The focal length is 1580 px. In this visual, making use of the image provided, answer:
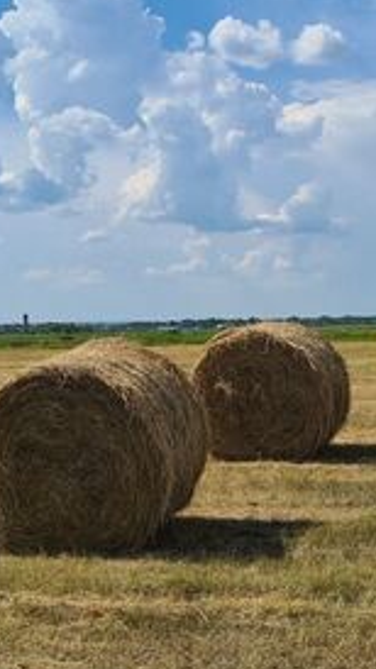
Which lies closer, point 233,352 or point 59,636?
point 59,636

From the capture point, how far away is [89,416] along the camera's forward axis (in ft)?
41.4

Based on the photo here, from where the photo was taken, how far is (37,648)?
8.76 meters

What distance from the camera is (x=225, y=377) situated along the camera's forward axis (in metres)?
19.6

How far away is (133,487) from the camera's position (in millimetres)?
12372

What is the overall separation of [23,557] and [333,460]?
6.98 metres

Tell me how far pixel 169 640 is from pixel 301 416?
34.7ft

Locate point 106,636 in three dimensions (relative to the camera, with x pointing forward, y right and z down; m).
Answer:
(8.90, -0.44, 1.64)

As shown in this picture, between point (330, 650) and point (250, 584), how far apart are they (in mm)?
1942

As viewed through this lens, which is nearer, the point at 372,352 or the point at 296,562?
the point at 296,562

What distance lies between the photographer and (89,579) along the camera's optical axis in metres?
10.8

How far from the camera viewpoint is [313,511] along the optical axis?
44.7 ft

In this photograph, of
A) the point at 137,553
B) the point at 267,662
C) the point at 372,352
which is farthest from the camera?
the point at 372,352

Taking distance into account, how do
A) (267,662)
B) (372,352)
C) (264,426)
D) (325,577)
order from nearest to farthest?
(267,662) < (325,577) < (264,426) < (372,352)

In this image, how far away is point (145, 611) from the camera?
9.43 m

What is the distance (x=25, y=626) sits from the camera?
9.33 m

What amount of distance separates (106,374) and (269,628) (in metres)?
4.30

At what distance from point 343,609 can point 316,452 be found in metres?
10.1

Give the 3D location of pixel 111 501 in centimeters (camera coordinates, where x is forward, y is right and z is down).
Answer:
(1237, -58, 127)

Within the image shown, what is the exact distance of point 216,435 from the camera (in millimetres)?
19591

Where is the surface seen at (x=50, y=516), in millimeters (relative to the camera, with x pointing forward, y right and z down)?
(12517, -1060, 1394)

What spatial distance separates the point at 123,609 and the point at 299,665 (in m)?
1.83

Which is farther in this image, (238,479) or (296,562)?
(238,479)
